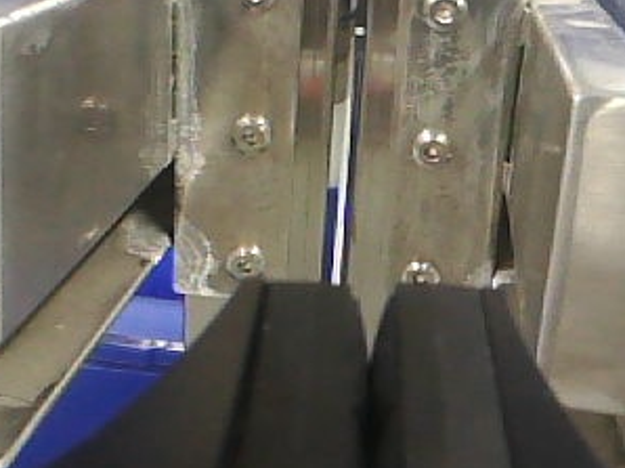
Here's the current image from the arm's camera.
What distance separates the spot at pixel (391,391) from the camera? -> 9.4 cm
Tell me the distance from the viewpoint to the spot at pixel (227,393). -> 9.2 cm
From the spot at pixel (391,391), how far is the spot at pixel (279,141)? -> 24.4 cm
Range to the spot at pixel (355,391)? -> 9.7 cm
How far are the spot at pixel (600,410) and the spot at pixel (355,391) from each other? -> 12.6 cm
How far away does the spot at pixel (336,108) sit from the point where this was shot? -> 32.8 cm
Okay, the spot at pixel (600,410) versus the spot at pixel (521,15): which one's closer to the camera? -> the spot at pixel (600,410)
